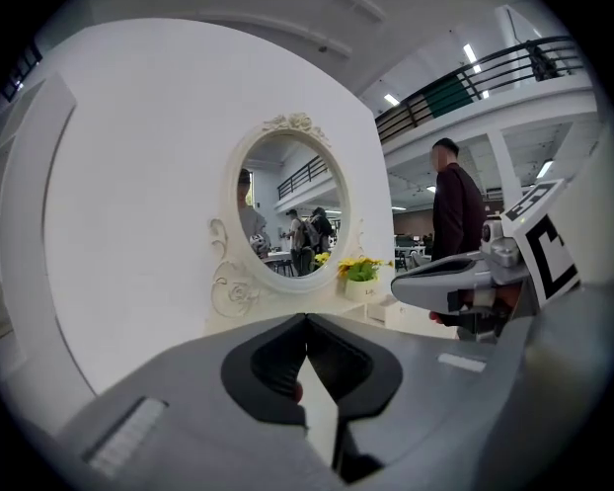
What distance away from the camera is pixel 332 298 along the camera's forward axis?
0.576m

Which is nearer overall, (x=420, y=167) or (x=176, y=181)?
(x=176, y=181)

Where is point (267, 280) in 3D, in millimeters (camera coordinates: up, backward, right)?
(-110, -455, -126)

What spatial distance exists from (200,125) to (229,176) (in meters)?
0.208

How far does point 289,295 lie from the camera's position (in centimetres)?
50.3

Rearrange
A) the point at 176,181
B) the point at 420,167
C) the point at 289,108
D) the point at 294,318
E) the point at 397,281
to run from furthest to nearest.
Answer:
the point at 420,167 → the point at 289,108 → the point at 176,181 → the point at 397,281 → the point at 294,318

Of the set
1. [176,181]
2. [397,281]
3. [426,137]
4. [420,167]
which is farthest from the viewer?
[420,167]

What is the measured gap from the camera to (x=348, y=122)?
2.179 ft

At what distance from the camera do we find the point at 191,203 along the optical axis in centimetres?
34.2

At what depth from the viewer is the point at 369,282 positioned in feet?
1.698

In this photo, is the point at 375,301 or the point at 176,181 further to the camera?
the point at 375,301

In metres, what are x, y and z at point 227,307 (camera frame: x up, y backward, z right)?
(-0.189, -0.398, -0.238)

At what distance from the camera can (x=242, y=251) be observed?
41.7 centimetres

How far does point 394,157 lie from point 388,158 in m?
0.138

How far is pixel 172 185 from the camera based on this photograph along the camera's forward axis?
1.015 feet

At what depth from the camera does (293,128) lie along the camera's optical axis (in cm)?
48.3

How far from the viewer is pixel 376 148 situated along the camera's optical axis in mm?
819

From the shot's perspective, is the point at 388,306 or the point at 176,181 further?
the point at 388,306

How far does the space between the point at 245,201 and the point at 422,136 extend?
9.918 ft

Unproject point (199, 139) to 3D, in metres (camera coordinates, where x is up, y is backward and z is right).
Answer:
(0.322, -0.334, -0.325)

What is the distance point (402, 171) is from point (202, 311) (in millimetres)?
4091

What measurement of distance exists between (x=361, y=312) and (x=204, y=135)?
852mm

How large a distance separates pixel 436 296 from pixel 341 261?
1.599 feet
